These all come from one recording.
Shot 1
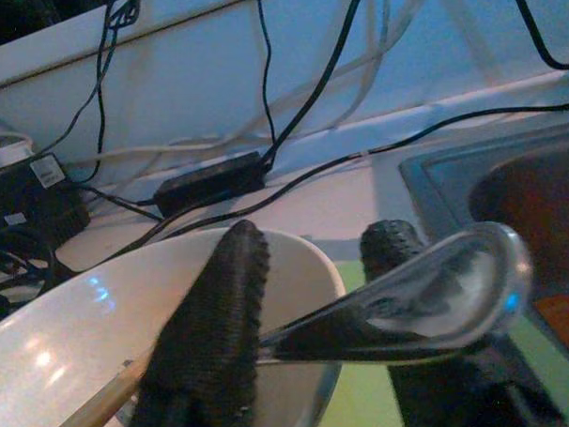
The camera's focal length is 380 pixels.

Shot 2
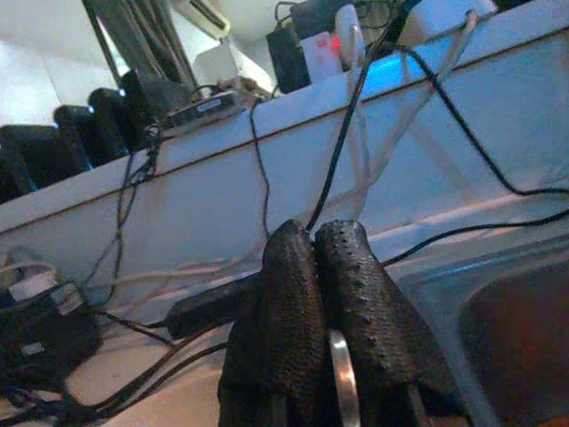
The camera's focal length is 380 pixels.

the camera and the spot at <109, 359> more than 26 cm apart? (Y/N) Y
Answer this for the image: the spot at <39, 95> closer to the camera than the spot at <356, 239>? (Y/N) N
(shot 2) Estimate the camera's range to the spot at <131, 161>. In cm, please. 47
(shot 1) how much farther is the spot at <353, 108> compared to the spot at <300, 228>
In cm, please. 10
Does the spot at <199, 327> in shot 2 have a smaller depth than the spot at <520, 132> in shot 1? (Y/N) N
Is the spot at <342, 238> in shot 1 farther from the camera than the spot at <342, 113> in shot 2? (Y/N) N
